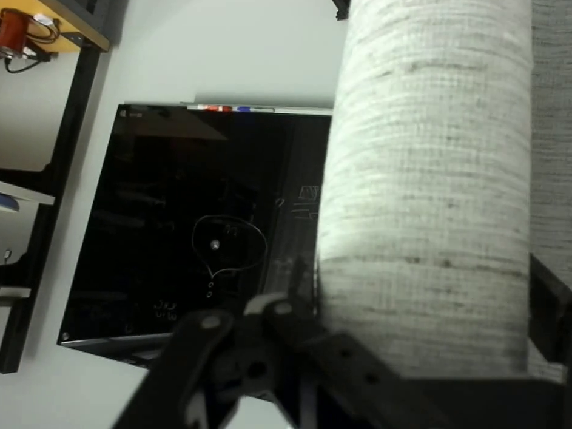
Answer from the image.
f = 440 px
[INFO] point (278, 29) distance to camera: 1.72 metres
[INFO] point (554, 317) camera range: 0.12 metres
[INFO] point (6, 344)/point (282, 232) farther from lens: point (6, 344)
[INFO] point (276, 164) distance to camera: 1.55 metres
